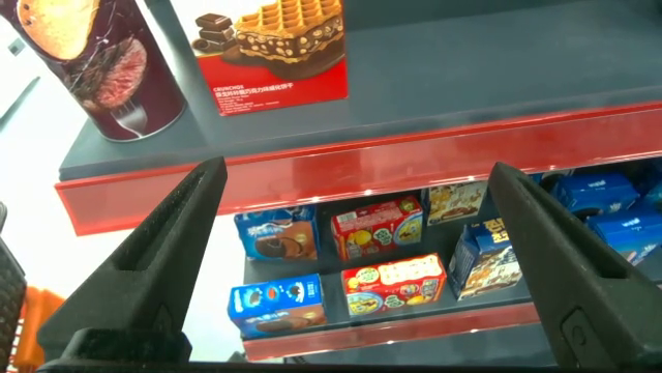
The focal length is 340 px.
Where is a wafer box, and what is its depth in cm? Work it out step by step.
Pixel: (267, 42)
Opposite edges: (197, 58), (345, 51)
Size in pixels = √((345 − 197)² + (58 − 51)²) = 148 px
Actual size ≈ 8.7 cm
Distance = focal length × actual size / size in pixels = 340 × 8.7 / 148 = 20.0 cm
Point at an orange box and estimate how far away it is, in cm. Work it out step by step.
Pixel: (385, 286)
Opposite edges: (346, 294), (444, 275)
Size in pixels = √((444 − 346)² + (294 − 275)²) = 100 px
Actual size ≈ 13.3 cm
Distance = focal length × actual size / size in pixels = 340 × 13.3 / 100 = 45.2 cm
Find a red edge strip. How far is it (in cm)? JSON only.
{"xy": [432, 326], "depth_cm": 49.4}
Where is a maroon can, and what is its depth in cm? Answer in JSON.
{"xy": [88, 35], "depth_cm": 17.3}
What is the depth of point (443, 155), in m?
0.212
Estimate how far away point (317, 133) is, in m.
0.209
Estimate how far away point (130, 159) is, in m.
0.206
